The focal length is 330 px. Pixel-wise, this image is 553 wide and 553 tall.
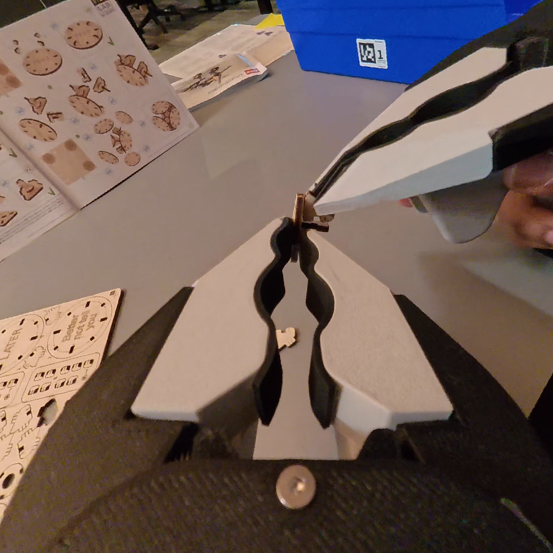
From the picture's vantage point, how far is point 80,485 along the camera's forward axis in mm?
58

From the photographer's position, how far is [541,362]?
15.9 centimetres

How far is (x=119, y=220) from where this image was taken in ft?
1.185

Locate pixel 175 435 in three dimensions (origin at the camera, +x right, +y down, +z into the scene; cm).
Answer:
(-1.8, 2.9, 6.3)

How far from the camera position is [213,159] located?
1.255 feet

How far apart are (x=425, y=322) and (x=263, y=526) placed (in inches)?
2.29

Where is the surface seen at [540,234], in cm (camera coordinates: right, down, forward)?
(12.4, -2.0, 14.5)

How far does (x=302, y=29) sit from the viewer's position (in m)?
0.406

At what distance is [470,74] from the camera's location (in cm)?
12.4

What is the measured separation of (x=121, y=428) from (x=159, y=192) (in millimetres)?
343

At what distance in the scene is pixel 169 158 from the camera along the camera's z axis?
16.40 inches

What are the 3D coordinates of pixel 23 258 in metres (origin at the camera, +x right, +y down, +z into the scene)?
(-0.262, -0.021, 0.370)

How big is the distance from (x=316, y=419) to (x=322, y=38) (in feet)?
1.412

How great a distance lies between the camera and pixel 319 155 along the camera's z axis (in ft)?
1.066

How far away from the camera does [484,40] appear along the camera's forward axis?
13.7 centimetres

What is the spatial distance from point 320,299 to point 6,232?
408mm
